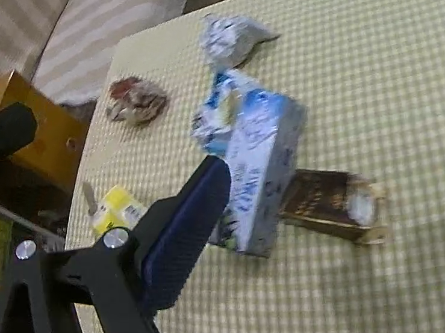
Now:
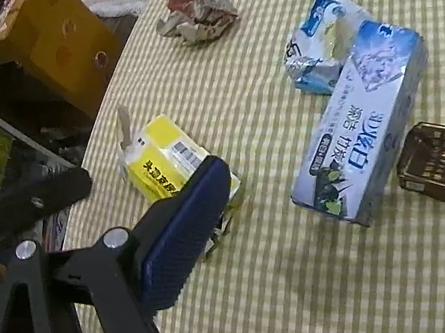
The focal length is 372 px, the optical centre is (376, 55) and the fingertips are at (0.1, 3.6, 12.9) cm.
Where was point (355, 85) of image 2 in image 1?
[241, 146]
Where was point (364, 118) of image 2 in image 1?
[247, 171]
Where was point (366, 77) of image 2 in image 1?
[248, 138]
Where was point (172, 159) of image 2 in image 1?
[126, 219]
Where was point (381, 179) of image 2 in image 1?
[269, 218]
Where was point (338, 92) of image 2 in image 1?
[230, 153]
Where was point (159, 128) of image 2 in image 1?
[115, 196]
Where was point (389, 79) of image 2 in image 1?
[265, 137]
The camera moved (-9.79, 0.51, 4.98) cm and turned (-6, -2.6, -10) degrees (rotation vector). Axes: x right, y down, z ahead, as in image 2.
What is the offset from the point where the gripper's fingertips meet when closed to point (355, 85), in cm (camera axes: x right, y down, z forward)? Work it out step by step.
Same point in image 1: (241, 146)
Lens distortion: too large to triangulate
Estimated depth: about 26.1 cm
Right of the camera = (x - centre x) * depth / focal length = (355 - 376) * 26.1 / 372 = -1.5 cm
Down from the camera = (y - centre y) * depth / focal length = (85 - 55) * 26.1 / 372 = 2.1 cm
From the fingertips = (right, down, depth) - fingertips = (-1.5, 2.1, 26.1) - (0.1, 3.6, 12.9) = (-1.6, -1.5, 13.2) cm
Between the fingers? no
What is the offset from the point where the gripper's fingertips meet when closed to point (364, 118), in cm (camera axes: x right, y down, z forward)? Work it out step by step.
Same point in image 1: (247, 171)
Lens distortion: too large to triangulate
Estimated depth: about 24.6 cm
Right of the camera = (x - centre x) * depth / focal length = (364 - 376) * 24.6 / 372 = -0.8 cm
Down from the camera = (y - centre y) * depth / focal length = (118 - 55) * 24.6 / 372 = 4.2 cm
From the fingertips = (right, down, depth) - fingertips = (-0.8, 4.2, 24.6) - (0.1, 3.6, 12.9) = (-0.9, 0.6, 11.7) cm
Between the fingers? no
